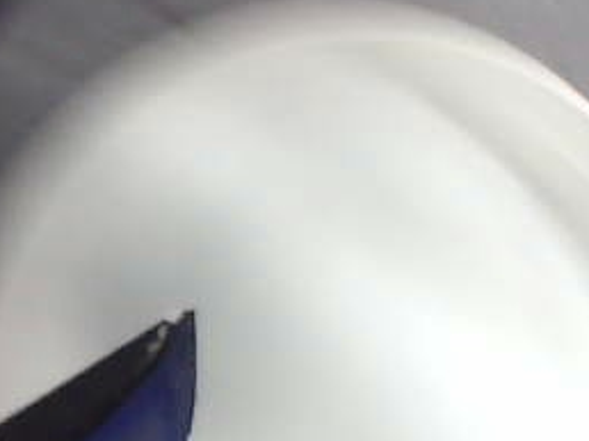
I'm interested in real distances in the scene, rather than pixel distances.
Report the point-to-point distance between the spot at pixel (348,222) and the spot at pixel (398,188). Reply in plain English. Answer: Roughly 1.7 cm in a straight line.
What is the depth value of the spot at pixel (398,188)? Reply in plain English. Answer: The camera is 28.7 cm from the spot at pixel (398,188).
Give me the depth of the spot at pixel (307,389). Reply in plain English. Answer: I'd say 28.5 cm.
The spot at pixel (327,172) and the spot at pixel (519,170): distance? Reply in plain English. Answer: roughly 5.4 cm
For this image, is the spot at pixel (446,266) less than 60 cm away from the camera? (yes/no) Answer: Yes.
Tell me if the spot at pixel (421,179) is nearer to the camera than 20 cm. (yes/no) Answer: No.
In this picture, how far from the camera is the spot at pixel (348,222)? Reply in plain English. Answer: The camera is 28.9 cm from the spot at pixel (348,222).
